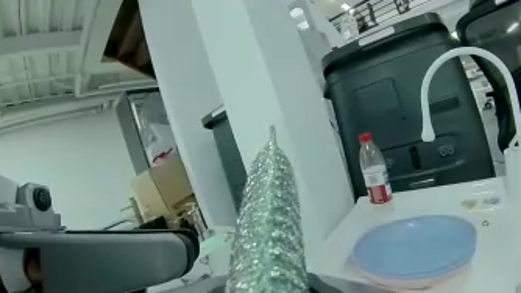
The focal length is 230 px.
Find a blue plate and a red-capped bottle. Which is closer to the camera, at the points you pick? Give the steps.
Blue plate: pixel (415, 247), depth ≈ 44.8 cm
Red-capped bottle: pixel (370, 167), depth ≈ 59.7 cm
Comparison: 44.8 < 59.7
Answer: blue plate
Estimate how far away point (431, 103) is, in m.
0.733
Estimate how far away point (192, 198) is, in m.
1.533
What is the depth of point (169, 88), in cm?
136.8
